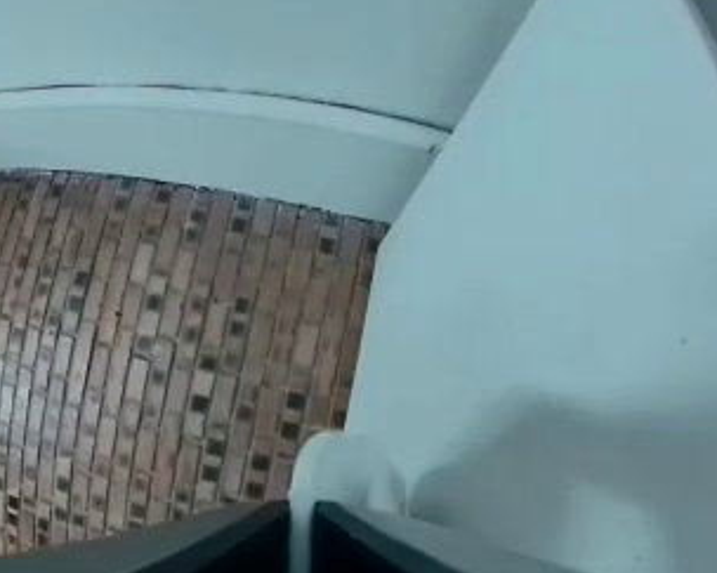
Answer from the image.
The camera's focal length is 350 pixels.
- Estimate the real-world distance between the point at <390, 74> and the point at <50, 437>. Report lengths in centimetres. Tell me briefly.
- They're about 118.1 centimeters apart.
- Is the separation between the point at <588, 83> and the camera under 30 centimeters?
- Yes.
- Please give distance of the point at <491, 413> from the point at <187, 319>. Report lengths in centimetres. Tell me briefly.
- Estimated: 82.4 centimeters.
